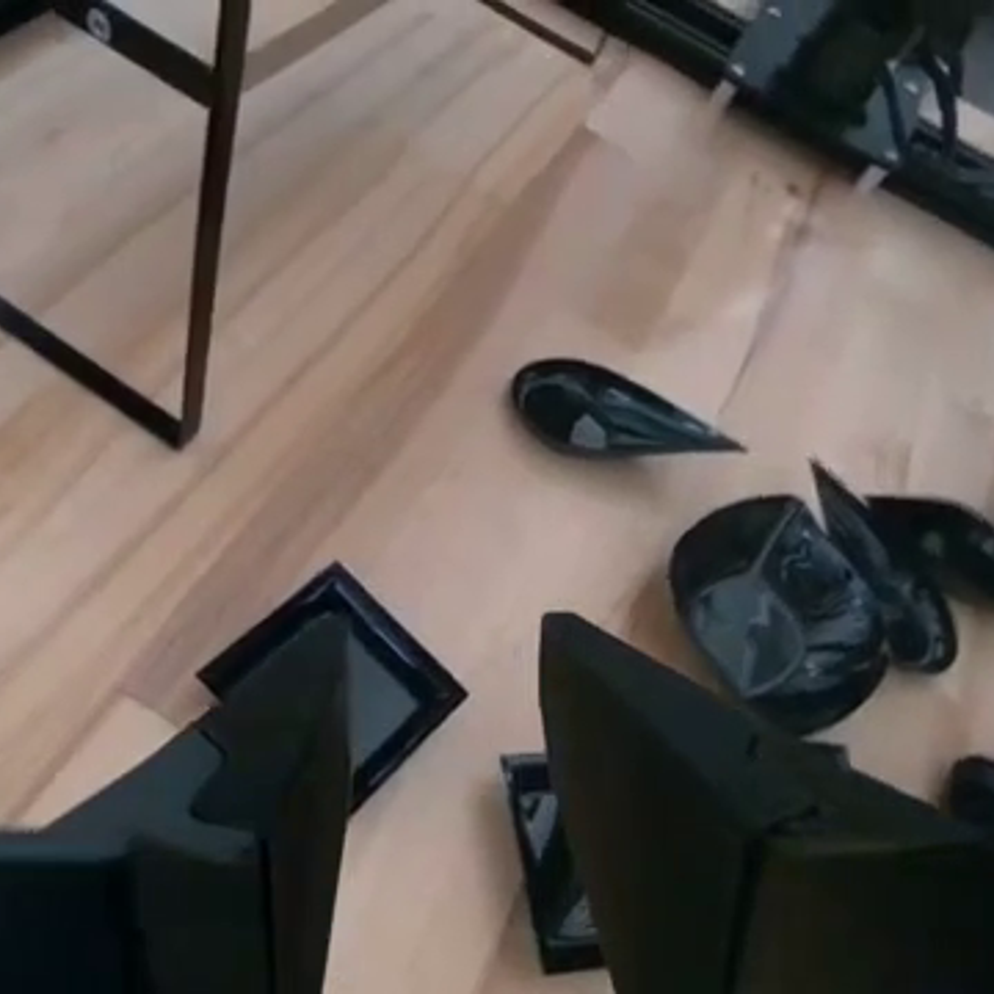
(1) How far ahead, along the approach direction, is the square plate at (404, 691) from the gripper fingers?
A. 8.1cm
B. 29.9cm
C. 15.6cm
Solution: C
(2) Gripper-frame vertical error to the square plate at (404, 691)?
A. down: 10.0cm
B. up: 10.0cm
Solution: A
